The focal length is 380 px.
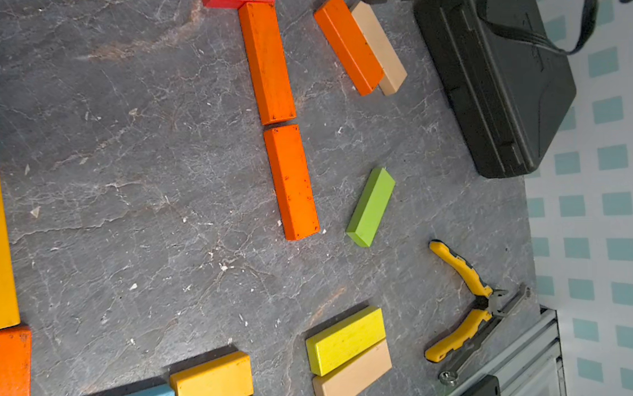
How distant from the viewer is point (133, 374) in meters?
0.228

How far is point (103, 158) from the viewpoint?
227 millimetres

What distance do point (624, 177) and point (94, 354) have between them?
2.238ft

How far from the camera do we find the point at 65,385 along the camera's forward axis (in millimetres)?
199

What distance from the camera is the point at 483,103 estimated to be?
49.5 centimetres

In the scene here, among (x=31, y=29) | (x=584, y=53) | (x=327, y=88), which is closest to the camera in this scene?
(x=31, y=29)

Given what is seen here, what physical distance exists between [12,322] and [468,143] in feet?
1.700

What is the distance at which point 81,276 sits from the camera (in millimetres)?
211

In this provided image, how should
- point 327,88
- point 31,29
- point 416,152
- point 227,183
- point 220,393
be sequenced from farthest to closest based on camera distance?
point 416,152 > point 327,88 > point 227,183 > point 220,393 > point 31,29

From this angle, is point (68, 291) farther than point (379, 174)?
No

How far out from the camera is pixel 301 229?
32.2cm

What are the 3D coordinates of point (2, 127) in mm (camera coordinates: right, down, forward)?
(-182, -39, 189)

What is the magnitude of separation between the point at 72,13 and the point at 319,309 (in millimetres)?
287

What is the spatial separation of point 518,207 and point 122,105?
572 millimetres

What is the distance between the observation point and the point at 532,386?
2.022 feet

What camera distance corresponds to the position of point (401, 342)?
1.391 ft

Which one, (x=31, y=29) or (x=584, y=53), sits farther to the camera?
(x=584, y=53)

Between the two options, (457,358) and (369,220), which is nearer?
(369,220)

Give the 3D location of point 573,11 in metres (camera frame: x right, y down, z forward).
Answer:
(0.346, -0.241, 0.635)

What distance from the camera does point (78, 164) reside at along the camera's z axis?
8.50 inches

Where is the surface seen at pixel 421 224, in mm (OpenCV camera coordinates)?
(112, 30, 463)

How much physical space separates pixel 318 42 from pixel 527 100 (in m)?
0.276

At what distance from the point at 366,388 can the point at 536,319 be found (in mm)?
384
